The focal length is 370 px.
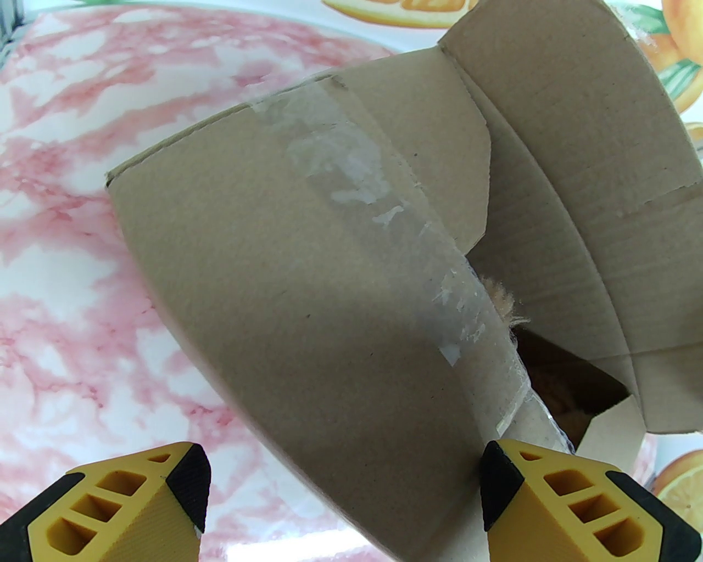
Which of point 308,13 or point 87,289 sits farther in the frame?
point 308,13

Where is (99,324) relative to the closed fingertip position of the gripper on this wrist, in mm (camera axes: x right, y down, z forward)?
(-143, -21, 97)

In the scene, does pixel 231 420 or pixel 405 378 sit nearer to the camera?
pixel 405 378

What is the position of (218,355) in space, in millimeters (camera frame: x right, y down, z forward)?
(-24, 14, 69)

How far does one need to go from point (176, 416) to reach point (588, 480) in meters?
0.212

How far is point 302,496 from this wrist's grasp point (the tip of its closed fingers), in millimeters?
162

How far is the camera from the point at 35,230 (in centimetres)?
17.6

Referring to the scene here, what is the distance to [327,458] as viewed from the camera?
7.4 cm

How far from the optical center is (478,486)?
91 mm

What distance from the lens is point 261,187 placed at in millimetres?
78

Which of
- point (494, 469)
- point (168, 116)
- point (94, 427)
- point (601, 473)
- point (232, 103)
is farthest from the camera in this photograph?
point (232, 103)

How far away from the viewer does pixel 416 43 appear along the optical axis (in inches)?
14.80

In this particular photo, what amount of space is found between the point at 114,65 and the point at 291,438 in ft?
1.038

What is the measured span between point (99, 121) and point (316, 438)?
269 millimetres

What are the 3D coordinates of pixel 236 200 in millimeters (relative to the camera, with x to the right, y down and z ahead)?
(-22, -18, 76)

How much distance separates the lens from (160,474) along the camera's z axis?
6.8cm

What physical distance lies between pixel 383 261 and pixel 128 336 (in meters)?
0.180

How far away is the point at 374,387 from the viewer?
0.082 metres

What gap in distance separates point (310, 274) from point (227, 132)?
0.038 meters

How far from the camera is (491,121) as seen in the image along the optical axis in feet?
0.409

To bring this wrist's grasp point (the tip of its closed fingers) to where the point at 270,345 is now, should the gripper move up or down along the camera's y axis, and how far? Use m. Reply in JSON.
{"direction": "up", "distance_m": 0.033}

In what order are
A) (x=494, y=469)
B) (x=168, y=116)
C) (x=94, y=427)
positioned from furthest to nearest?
1. (x=168, y=116)
2. (x=94, y=427)
3. (x=494, y=469)

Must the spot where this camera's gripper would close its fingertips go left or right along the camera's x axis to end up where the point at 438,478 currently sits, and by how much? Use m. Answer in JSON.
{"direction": "right", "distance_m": 0.030}

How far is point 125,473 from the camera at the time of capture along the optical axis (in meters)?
0.068

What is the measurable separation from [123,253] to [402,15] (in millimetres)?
377

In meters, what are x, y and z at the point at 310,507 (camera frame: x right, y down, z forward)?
(-0.022, 0.154, 0.218)

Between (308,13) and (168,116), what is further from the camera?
(308,13)
